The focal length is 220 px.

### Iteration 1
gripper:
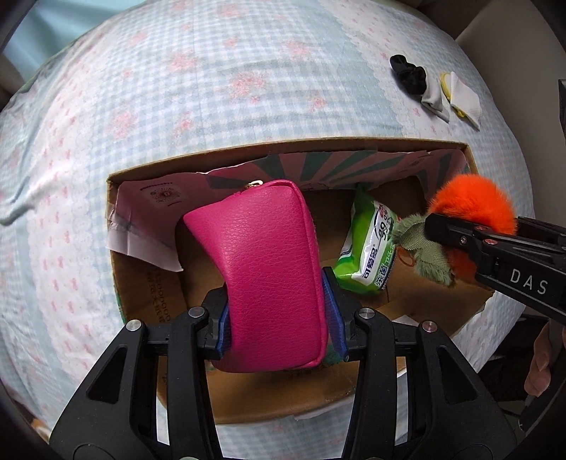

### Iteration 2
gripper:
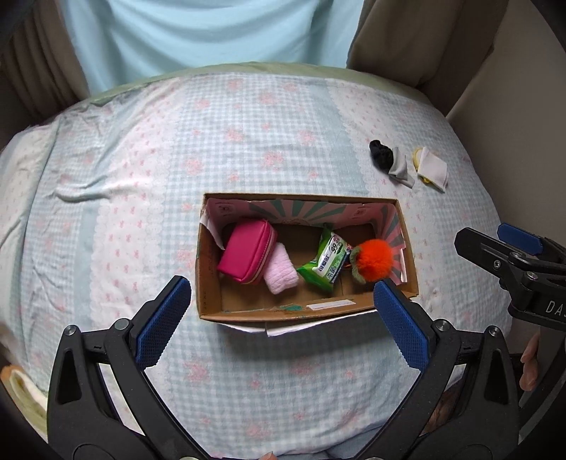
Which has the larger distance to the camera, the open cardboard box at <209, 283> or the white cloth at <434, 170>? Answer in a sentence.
The white cloth is more distant.
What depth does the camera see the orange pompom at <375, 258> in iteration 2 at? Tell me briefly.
Roughly 33.1 cm.
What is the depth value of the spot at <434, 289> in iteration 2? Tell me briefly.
Roughly 38.2 cm from the viewpoint.
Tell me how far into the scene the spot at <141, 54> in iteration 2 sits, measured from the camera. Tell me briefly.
61.2 cm or so.
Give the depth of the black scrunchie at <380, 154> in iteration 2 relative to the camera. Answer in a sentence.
Its depth is about 46.7 cm.
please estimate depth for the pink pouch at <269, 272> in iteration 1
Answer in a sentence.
I'd estimate 8.8 cm.
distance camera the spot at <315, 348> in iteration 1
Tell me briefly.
Looks like 8.5 cm.
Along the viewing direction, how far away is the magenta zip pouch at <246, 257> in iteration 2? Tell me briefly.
31.3 cm.
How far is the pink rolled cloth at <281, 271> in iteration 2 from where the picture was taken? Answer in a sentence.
It's roughly 33.2 cm from the lens.
